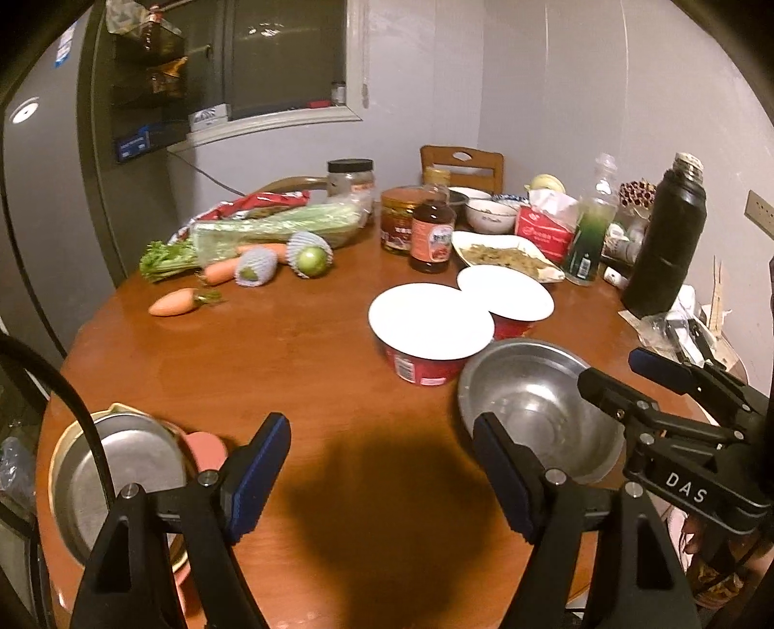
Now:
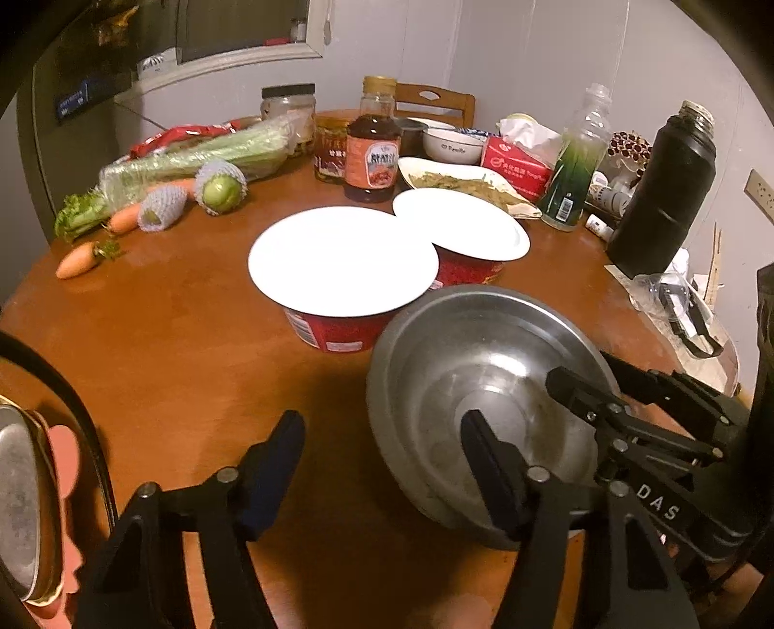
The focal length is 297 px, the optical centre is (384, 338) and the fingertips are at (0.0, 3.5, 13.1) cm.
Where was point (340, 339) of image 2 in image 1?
[432, 376]
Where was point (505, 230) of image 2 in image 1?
[536, 296]
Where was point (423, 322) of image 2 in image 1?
[485, 364]
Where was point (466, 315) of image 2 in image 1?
[511, 359]
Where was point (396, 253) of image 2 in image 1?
[466, 319]
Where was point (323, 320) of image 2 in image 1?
[425, 363]
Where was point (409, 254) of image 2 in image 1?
[475, 320]
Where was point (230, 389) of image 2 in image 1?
[348, 412]
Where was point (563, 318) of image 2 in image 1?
[582, 360]
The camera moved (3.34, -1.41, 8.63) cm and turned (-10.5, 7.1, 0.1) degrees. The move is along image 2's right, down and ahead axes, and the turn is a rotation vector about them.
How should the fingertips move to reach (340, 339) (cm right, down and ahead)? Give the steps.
Match in image 1: (432, 376)
Lens distortion: small
Without the rotation = (432, 376) rotated by (10.5, -7.1, -0.1) degrees = (395, 321)
Shift in x = 395 − 340 = 55 px
Pixels from centre = 395 − 384 = 11 px
Depth = (focal length × move right − pixels from centre × move ahead) / shift = (297 × 3.34 − 11 × 8.63) / 55 = (991.98 − 94.93) / 55 = 897.05 / 55 = 16.3 cm
Right of the camera = (x − centre x) × depth / focal length = (340 − 384) × 16.3 / 297 = -2.4 cm
Down from the camera = (y − centre y) × depth / focal length = (339 − 338) × 16.3 / 297 = 0.1 cm
From the fingertips = (right, down, depth) − fingertips = (-2.4, 0.1, 16.3) − (0.0, 3.5, 13.1) = (-2.4, -3.4, 3.2) cm
Would closing now pinch that exact spot? no
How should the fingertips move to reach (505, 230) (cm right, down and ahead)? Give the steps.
Match in image 1: (536, 296)
Lens distortion: too large to triangulate
Depth by eye ≈ 22.2 cm
Right of the camera ≈ 10.1 cm
Down from the camera ≈ -9.0 cm
From the fingertips = (right, down, depth) − fingertips = (10.1, -9.0, 22.2) − (0.0, 3.5, 13.1) = (10.1, -12.5, 9.1) cm
Would closing now pinch that exact spot? no
